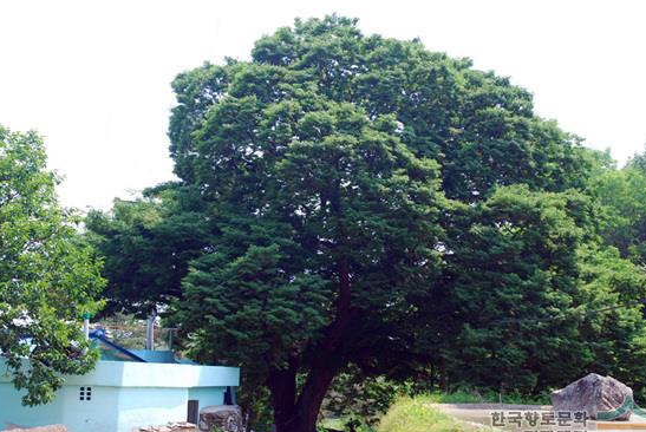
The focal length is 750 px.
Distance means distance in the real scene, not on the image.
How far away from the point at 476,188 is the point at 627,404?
40.9ft

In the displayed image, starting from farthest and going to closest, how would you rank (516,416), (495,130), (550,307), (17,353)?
(495,130)
(550,307)
(17,353)
(516,416)

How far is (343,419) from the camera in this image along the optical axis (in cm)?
4181

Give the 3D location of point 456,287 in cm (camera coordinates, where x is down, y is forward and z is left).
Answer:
(206, 2156, -384)

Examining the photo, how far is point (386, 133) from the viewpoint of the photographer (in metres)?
21.6

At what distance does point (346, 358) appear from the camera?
25.2m

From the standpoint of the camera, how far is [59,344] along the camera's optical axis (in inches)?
606

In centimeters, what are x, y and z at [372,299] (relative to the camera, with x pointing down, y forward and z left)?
(238, 2134, -142)

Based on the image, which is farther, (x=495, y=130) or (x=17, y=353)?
(x=495, y=130)

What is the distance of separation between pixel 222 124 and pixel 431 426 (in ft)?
43.2

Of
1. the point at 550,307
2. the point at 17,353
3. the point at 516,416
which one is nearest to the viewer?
the point at 516,416

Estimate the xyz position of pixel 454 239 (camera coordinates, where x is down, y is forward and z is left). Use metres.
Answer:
(0.69, 22.31, -3.91)

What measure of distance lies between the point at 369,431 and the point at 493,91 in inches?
614

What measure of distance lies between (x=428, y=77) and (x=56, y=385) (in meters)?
14.8

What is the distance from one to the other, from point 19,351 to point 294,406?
38.7 ft

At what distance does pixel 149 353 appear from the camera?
22686mm

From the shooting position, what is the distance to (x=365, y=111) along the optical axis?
23.7 m

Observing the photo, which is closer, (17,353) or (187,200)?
(17,353)

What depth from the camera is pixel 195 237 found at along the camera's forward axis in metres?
22.4

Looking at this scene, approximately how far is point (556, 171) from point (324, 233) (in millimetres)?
9016

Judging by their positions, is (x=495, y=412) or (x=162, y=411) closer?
(x=495, y=412)

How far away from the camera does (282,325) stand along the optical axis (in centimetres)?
1980

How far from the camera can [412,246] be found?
20.9 meters
